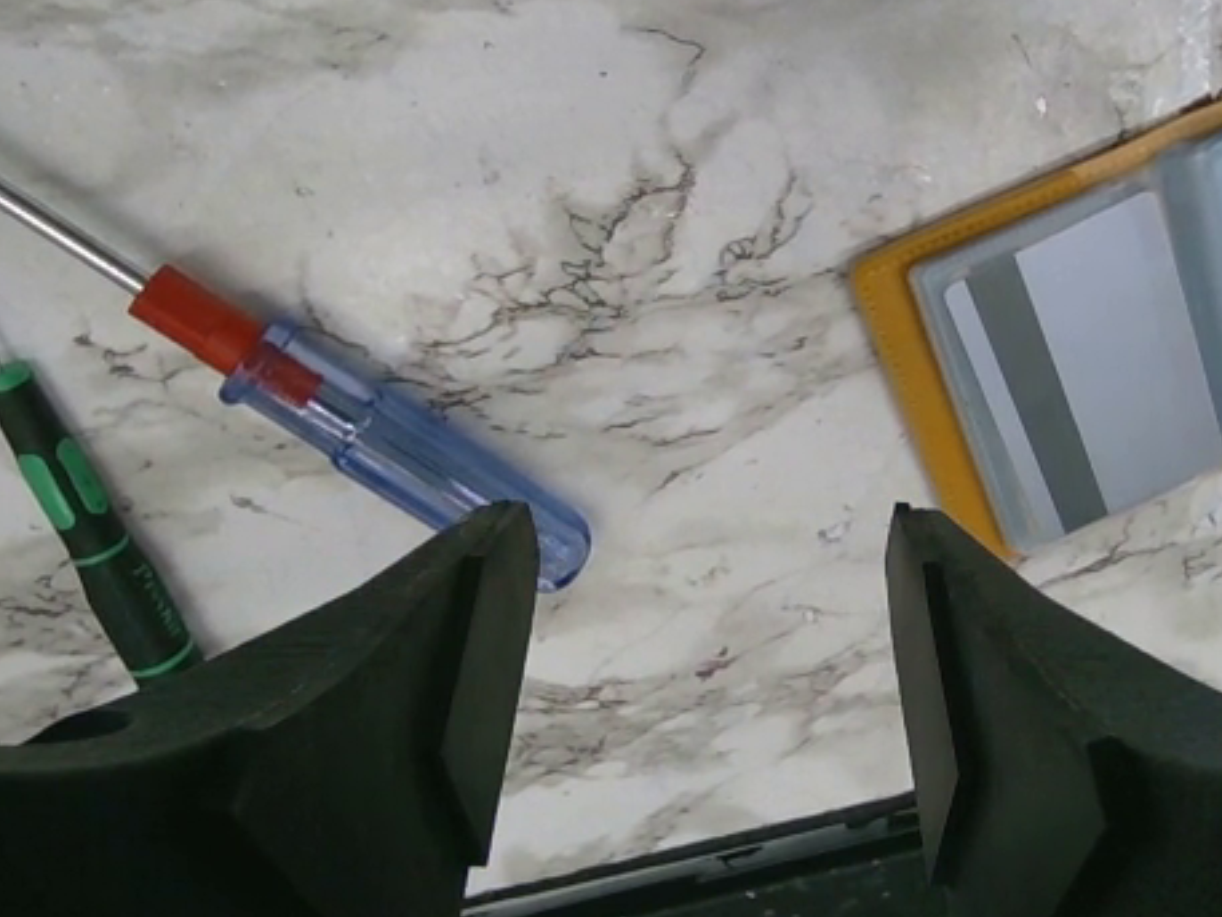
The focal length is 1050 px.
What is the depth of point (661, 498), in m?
0.283
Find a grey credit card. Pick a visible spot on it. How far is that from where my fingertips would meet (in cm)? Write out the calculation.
Where the fingertips would meet: at (709, 531), depth ≈ 14.9 cm
Grey credit card: at (1060, 330), depth ≈ 25.6 cm
Ahead = object depth − fingertip depth = 25.6 − 14.9 = 10.7 cm
Right of the fingertips ≈ 8.1 cm
Down from the fingertips ≈ -3.5 cm
Straight-line distance = √(ahead² + right² + down²) = √(10.7² + 8.1² + (-3.5)²) = 13.9 cm
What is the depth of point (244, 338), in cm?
23.2
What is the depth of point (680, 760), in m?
0.333
